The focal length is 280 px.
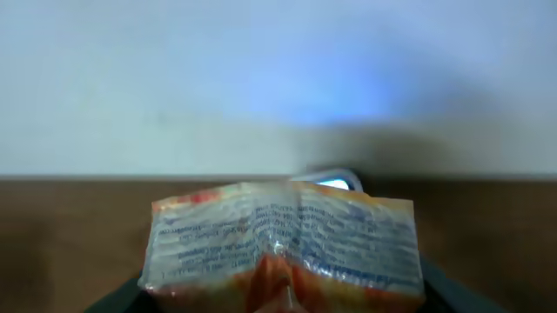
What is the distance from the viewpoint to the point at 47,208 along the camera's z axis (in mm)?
511

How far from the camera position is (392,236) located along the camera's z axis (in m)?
0.064

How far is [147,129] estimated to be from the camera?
1.074ft

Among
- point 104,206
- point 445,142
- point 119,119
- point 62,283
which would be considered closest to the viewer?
point 445,142

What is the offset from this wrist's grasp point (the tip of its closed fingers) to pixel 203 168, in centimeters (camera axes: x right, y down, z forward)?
(-9.9, -1.7, 29.1)

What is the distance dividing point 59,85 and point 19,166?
0.332m

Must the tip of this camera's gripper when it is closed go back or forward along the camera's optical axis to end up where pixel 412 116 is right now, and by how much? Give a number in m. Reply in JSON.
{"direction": "forward", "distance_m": 0.155}

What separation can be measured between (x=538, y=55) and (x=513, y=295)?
23.4 cm

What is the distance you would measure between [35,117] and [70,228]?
0.696ft

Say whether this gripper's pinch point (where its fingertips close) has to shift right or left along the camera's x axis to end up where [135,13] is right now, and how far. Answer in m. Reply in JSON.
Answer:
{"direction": "left", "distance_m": 0.102}

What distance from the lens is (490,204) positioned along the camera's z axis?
326 mm

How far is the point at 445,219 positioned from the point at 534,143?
11.9cm

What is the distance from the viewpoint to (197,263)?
0.061 m

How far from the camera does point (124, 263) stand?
1.342 ft

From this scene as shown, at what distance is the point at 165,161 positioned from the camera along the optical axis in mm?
387

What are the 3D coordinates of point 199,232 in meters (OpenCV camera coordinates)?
(-0.017, 0.018, 0.065)

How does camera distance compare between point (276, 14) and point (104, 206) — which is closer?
point (276, 14)

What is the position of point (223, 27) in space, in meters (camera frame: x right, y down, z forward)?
(-0.039, -0.094, 0.206)

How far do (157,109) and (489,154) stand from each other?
0.344 meters

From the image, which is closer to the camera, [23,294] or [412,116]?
[412,116]

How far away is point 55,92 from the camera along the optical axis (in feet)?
0.972

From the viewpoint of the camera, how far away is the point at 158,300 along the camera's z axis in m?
0.063

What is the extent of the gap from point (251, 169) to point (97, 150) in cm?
22.3

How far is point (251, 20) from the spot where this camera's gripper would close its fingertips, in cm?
16.7

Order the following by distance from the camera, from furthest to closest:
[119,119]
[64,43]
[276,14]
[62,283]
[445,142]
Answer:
[62,283], [119,119], [445,142], [64,43], [276,14]

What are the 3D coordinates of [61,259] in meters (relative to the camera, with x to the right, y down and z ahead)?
(-0.340, 0.165, 0.443)
